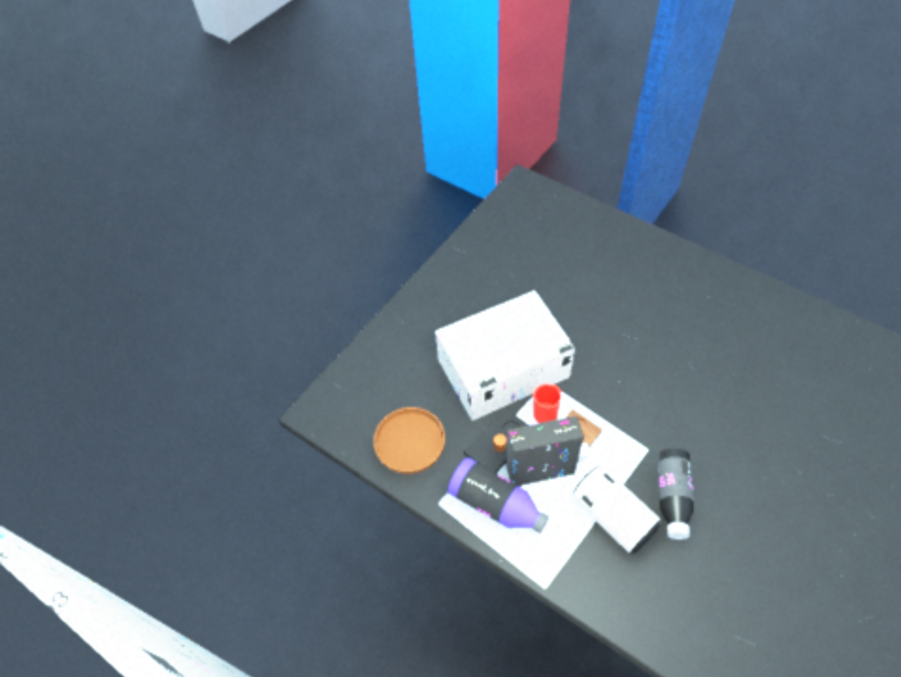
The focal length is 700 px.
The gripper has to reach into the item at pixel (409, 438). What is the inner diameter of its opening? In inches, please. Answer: About 4.3 in.
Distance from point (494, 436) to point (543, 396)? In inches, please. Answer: About 4.2 in.
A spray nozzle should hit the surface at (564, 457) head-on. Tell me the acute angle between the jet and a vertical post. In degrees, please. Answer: About 90 degrees.
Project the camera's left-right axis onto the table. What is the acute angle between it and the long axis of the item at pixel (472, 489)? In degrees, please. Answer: About 33 degrees.
